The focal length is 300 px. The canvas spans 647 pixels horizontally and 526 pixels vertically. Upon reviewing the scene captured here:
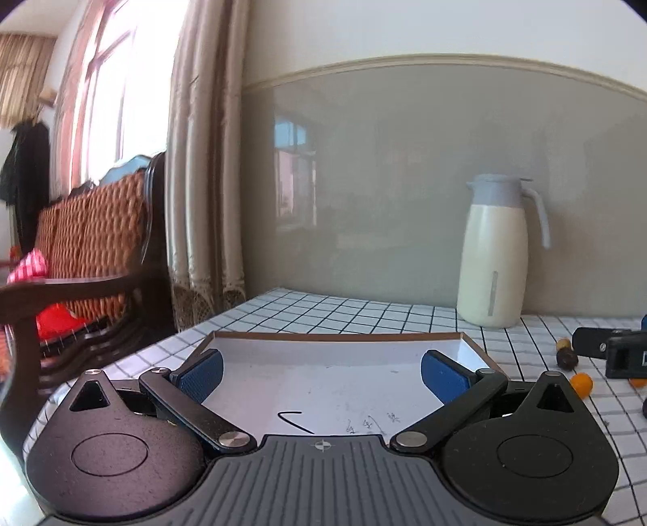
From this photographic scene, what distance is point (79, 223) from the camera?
957 mm

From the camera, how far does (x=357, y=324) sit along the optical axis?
534mm

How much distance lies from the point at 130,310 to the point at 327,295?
559mm

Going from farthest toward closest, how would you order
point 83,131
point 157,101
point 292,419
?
1. point 83,131
2. point 157,101
3. point 292,419

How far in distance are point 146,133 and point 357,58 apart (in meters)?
0.980

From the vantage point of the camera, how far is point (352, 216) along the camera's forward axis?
0.671 metres

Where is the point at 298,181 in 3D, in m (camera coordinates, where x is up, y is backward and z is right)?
(0.238, -0.706, -0.062)

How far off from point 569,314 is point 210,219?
87.9 centimetres

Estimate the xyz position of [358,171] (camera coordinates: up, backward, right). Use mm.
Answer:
(242, -645, 76)

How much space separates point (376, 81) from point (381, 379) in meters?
0.624

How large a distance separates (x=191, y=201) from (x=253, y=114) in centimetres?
29.7

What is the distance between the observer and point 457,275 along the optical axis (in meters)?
0.602

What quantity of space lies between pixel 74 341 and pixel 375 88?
0.987 m

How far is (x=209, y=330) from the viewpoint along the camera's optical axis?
49.0 centimetres

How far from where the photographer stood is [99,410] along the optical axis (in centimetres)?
6.0

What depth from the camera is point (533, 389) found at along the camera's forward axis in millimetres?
72

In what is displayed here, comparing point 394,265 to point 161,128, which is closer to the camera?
point 394,265

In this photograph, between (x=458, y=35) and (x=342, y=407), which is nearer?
(x=342, y=407)

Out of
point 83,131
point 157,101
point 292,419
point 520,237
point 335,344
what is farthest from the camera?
point 83,131

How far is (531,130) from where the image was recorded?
1.547 feet

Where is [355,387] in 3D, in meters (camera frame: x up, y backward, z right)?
(-0.123, -0.333, 0.036)

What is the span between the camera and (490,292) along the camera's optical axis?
18.48 inches

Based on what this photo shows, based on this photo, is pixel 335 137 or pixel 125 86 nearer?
pixel 335 137
